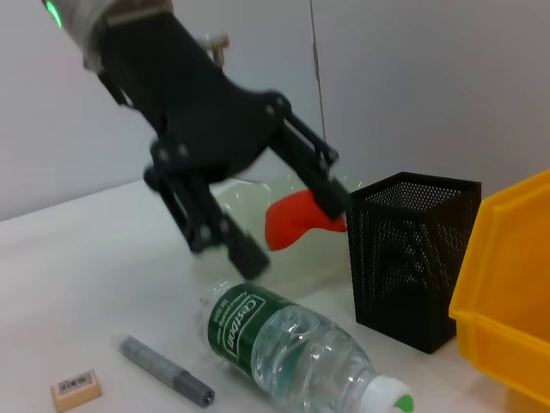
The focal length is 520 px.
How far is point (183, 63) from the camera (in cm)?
28.4
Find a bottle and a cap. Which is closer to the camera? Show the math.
Bottle: pixel (296, 354), depth: about 31.1 cm
Cap: pixel (387, 395), depth: about 28.1 cm
Depths: 28.1 < 31.1
Closer to the camera: cap
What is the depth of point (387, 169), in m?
0.641
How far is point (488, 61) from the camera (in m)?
0.506
